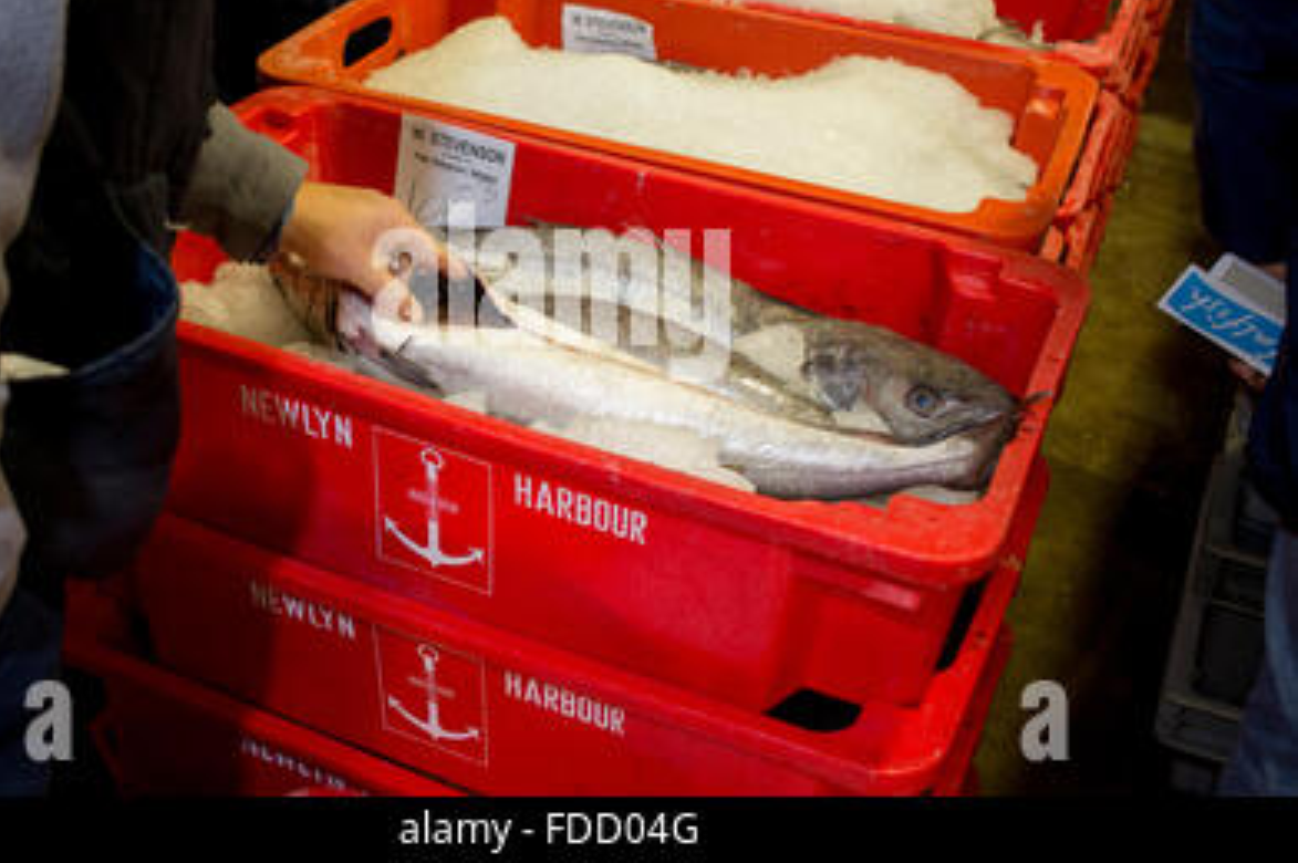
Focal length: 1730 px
Question: Does the stack of crates at pixel (1216, 619) or the red plastic crate at pixel (675, 529) sit farther from the camera?
Answer: stack of crates

Question: From the image, estimate how long the fish lying in crate at pixel (652, 366) really is. Use metres.
Answer: 0.76

Question: Compute the real length of the red plastic crate at pixel (675, 529). Use metres.
Answer: 0.71

